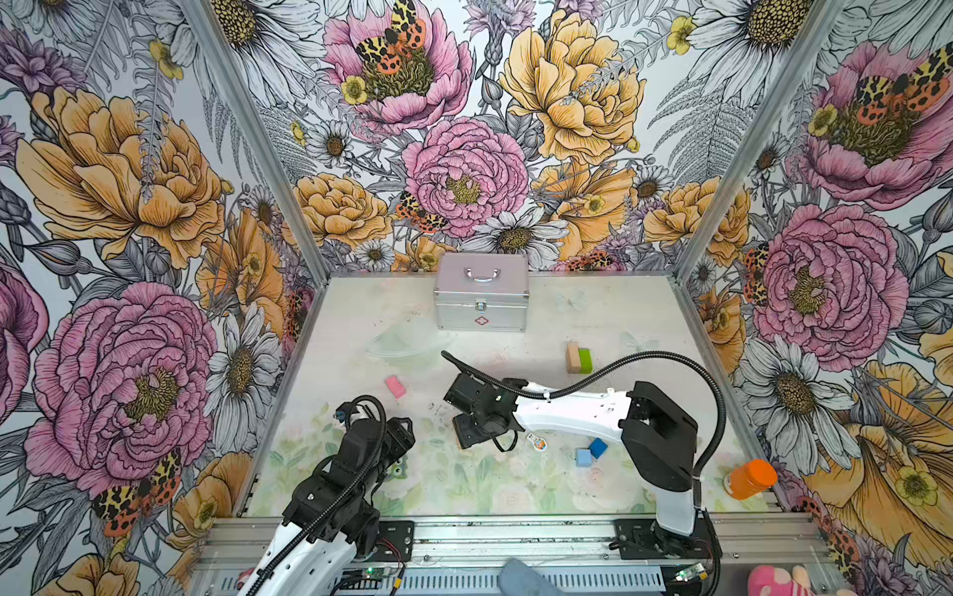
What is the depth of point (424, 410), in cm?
93.9
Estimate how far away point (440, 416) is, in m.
0.922
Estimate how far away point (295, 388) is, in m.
0.986
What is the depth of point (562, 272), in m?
1.293
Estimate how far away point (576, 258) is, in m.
1.238
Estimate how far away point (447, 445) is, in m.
0.873
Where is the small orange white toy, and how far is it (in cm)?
(539, 444), 86.7 cm
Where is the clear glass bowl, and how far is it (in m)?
(411, 348), 1.067 m
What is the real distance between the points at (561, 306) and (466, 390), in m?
0.571
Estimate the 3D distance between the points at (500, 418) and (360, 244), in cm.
80.8
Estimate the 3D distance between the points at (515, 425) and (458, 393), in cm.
12.4
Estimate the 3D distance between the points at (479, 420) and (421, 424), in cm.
26.5
